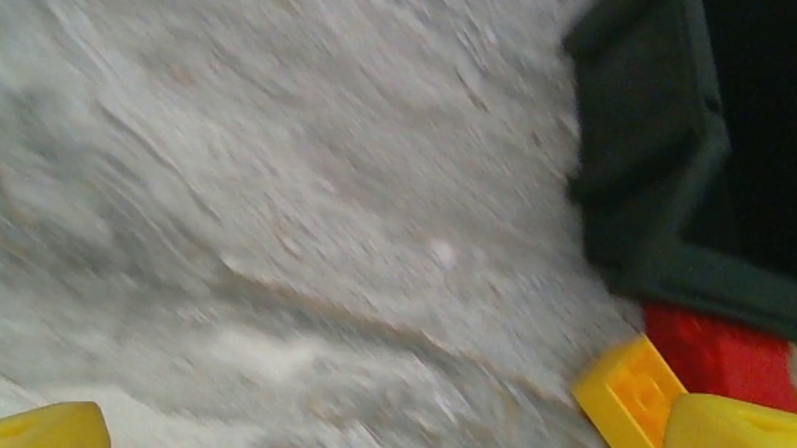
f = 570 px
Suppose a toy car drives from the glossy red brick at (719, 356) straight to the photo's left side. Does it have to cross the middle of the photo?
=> yes
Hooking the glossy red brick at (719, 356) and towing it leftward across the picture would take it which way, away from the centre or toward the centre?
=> toward the centre
